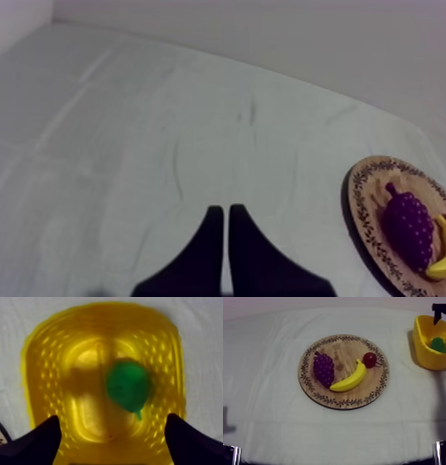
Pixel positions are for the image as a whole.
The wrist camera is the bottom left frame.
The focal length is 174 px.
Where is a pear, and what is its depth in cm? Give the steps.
Location: (129, 385)
Endpoints: (108, 371), (148, 397)
Size in pixels = √((148 - 108)² + (397 - 371)²) = 48 px
Actual size ≈ 7.4 cm
Depth = focal length · actual size / size in pixels = 174 · 7.4 / 48 = 26.8 cm
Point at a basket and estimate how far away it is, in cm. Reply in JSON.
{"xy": [41, 364], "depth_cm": 20.2}
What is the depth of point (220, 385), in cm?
30.2
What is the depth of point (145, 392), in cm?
26.3
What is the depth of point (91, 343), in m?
0.270
